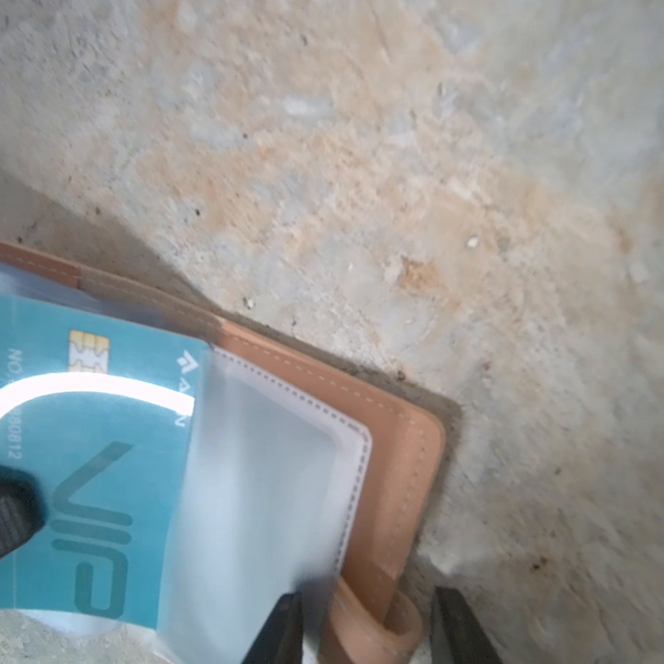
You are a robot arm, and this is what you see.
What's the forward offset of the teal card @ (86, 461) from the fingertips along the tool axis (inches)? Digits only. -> 1.1
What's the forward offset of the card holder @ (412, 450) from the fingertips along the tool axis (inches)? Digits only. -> 0.4
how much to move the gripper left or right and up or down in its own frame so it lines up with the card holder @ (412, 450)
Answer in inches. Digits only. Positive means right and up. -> [0.3, 1.3]
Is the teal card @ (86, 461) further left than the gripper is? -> yes
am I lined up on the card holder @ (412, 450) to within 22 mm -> no
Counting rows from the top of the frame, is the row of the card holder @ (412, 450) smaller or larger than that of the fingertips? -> smaller
